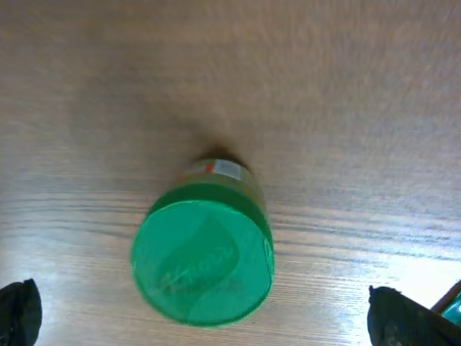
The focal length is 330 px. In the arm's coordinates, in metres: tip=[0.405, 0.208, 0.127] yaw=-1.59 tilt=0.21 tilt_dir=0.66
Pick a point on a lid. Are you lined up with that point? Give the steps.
Lid: at (200, 258)
Going straight down, the gripper lands at: (211, 232)
Error right in the picture ≈ -0.005 m
Error up in the picture ≈ -0.012 m
Picture right, in the arm's axes = (cos(yaw), sin(yaw)) = (cos(-1.59), sin(-1.59)) = (-0.019, -1.000)
Picture up, in the arm's axes = (-sin(yaw), cos(yaw)) = (1.000, -0.019)
Move = error right * picture right + error up * picture up = -0.005 * (-0.019, -1.000) + (-0.012) * (1.000, -0.019) = (-0.012, 0.005) m
Goal = tip + move = (0.405, 0.208) + (-0.012, 0.005) = (0.393, 0.213) m
Distance to move = sqrt((-0.012)^2 + 0.005^2) = 0.013 m
Lined up (within 0.02 m)? 0.013 < 0.02, so yes
